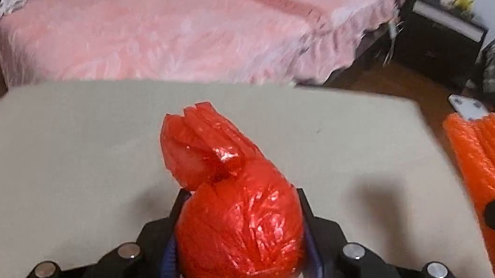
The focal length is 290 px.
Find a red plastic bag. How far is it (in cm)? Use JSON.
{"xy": [240, 223], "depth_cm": 8.4}
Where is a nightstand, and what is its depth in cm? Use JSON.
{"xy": [439, 43], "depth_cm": 134.4}
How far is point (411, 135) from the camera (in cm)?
30.0
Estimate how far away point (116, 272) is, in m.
0.063
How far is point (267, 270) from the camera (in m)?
0.079
